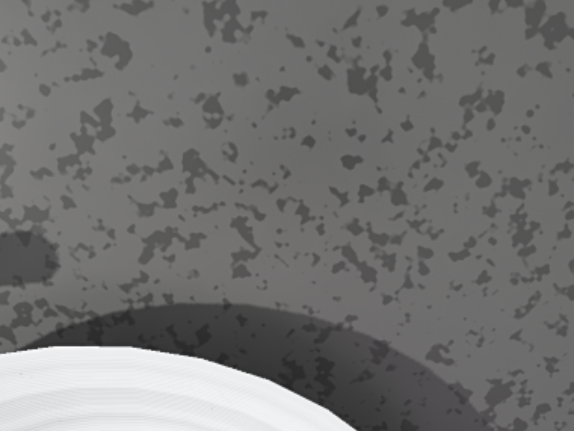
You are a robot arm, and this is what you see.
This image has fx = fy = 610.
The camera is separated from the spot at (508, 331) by 204 millimeters.
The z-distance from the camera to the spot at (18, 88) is 185 millimeters.
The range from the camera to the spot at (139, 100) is 185 millimeters.
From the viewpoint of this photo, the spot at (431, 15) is 173 millimeters away.
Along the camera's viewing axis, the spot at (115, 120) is 187 millimeters out.
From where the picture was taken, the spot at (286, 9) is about 174 millimeters away.
